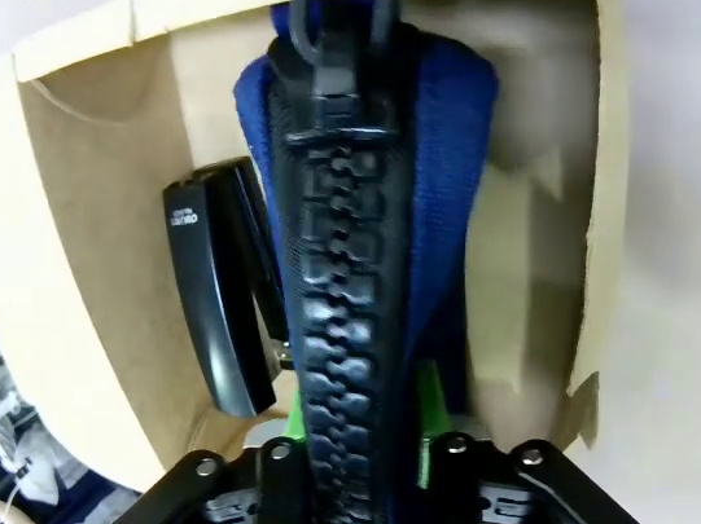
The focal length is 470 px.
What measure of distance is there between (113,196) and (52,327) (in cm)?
7.7

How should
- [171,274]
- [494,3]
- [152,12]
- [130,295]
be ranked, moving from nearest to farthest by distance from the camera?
[152,12]
[494,3]
[130,295]
[171,274]

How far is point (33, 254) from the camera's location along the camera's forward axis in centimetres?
17.4

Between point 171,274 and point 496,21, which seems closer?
point 496,21

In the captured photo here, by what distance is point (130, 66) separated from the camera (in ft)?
0.569

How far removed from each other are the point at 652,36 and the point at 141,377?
0.845ft

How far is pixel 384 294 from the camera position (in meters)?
0.082

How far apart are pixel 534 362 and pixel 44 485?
239.7cm

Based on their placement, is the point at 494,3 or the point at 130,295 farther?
the point at 130,295

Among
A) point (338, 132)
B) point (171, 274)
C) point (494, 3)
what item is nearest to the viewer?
point (338, 132)

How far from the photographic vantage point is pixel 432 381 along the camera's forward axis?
124 mm

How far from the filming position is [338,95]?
0.078 metres

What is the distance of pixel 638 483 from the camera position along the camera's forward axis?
0.202 metres

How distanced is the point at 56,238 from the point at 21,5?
0.202 m

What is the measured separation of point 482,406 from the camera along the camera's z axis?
22.2cm

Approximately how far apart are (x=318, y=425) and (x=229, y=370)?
0.417 ft

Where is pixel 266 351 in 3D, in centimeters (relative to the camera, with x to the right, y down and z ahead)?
(-4.1, 4.3, 22.3)

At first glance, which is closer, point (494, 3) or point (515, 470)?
point (515, 470)

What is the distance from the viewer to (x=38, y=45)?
0.124 meters

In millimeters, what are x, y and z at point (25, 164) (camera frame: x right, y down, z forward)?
(-124, -38, 148)

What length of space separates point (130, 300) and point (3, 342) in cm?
15.8

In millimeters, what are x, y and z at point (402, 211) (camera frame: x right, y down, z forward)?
(9, -9, 80)

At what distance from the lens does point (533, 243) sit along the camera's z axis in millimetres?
175
